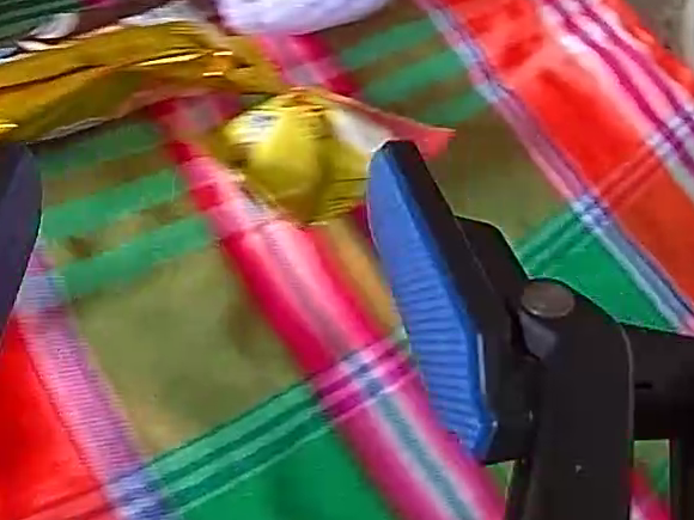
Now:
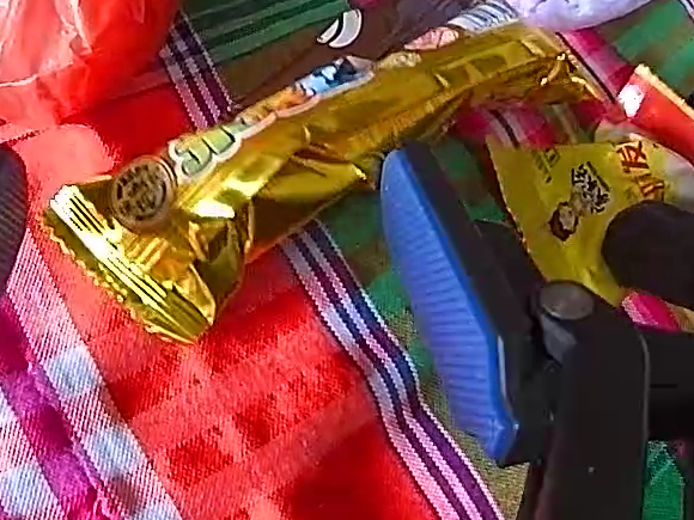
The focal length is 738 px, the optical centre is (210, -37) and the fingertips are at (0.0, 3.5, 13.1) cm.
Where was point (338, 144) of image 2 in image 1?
out of view
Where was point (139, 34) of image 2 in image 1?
out of view
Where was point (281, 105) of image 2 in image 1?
out of view
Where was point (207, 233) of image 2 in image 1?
out of view
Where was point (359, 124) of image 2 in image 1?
[2, 77]
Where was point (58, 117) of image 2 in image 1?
out of view
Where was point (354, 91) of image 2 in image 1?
[8, 64]
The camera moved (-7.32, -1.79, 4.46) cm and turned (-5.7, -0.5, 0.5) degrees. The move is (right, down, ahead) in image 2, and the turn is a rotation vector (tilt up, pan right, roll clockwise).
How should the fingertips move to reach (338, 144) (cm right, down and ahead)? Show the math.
Match in image 1: out of view, so can't triangulate
Depth by eye ≈ 12.3 cm
Right of the camera = (x - centre x) * depth / focal length = (338 - 210) * 12.3 / 738 = 2.1 cm
Down from the camera = (y - centre y) * depth / focal length = (144 - (-37)) * 12.3 / 738 = 3.0 cm
From the fingertips = (right, down, depth) - fingertips = (2.1, 3.0, 12.3) - (0.0, 3.5, 13.1) = (2.1, -0.5, -0.8) cm
Between the fingers? maybe
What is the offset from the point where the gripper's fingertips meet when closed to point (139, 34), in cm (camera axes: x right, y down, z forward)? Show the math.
Match in image 1: out of view, so can't triangulate
Depth by eye ≈ 13.8 cm
Right of the camera = (x - centre x) * depth / focal length = (139 - 210) * 13.8 / 738 = -1.3 cm
Down from the camera = (y - centre y) * depth / focal length = (34 - (-37)) * 13.8 / 738 = 1.3 cm
From the fingertips = (right, down, depth) - fingertips = (-1.3, 1.3, 13.8) - (0.0, 3.5, 13.1) = (-1.3, -2.2, 0.7) cm
Between the fingers? no
